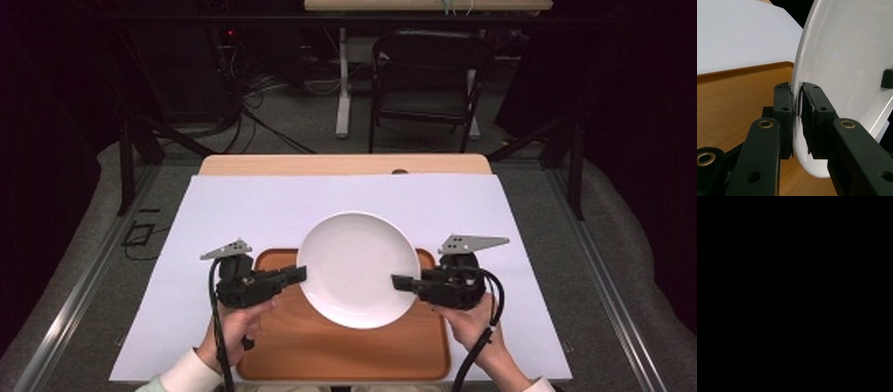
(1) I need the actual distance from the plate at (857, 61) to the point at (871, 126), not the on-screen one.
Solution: 9.5 cm.
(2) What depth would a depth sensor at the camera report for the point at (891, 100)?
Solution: 23.3 cm.
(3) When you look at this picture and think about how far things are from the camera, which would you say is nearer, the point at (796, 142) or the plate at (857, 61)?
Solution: The point at (796, 142).
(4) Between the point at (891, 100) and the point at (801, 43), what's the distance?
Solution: 18.5 cm.
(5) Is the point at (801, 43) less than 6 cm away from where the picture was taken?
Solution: No.
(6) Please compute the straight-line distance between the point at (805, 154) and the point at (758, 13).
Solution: 44.2 cm.
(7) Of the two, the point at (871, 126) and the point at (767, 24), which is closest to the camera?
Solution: The point at (871, 126).
